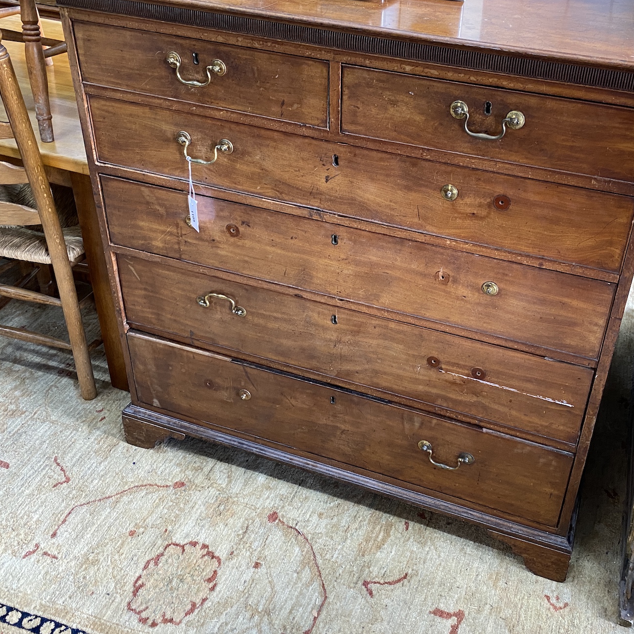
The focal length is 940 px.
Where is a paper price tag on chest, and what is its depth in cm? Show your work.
Pixel: (193, 202)
Opposite edges: (187, 156), (197, 231)
Apparent size = √((197 - 187)² + (231 - 156)²) = 76 px
Real size ≈ 14.2 cm
Distance = focal length × real size / apparent size = 940 × 14.2 / 76 = 175.6 cm
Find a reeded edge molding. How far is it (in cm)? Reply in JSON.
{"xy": [382, 46], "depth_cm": 149.2}
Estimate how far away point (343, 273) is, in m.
1.751
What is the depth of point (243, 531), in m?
1.978
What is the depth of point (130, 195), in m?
1.827
